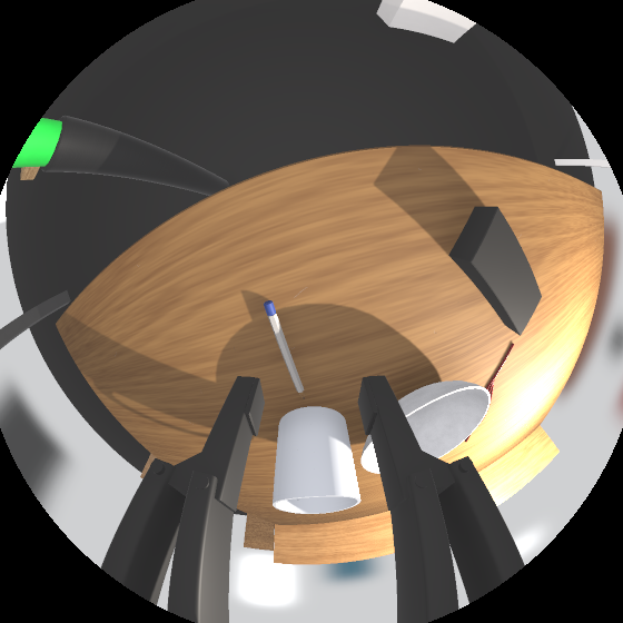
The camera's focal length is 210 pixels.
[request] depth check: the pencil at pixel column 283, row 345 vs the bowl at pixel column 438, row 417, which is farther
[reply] the bowl
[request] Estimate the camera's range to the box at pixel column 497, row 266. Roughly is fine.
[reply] 126mm
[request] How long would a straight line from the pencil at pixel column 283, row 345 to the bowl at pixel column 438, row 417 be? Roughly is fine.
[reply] 254mm
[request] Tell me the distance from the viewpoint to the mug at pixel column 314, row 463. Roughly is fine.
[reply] 149mm
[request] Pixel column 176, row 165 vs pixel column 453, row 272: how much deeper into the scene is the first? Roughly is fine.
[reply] 191mm
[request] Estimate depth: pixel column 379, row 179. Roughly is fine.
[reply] 130mm
